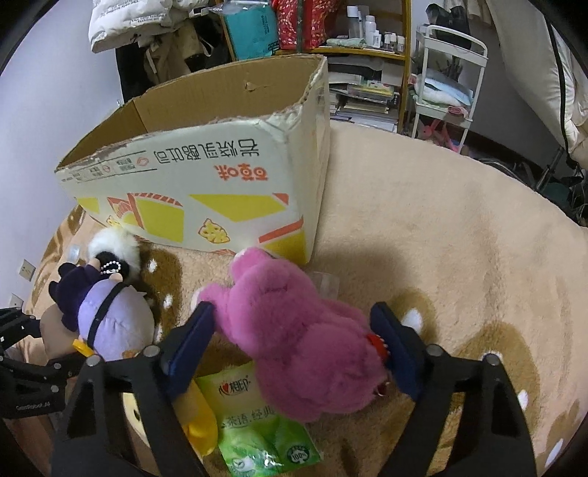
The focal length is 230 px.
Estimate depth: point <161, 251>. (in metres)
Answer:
0.189 m
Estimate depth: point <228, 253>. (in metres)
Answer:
0.171 m
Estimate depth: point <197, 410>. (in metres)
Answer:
0.081 m
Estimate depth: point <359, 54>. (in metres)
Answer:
0.583 m
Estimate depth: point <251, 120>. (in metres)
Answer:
0.073 m
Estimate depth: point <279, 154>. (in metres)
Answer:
0.083 m
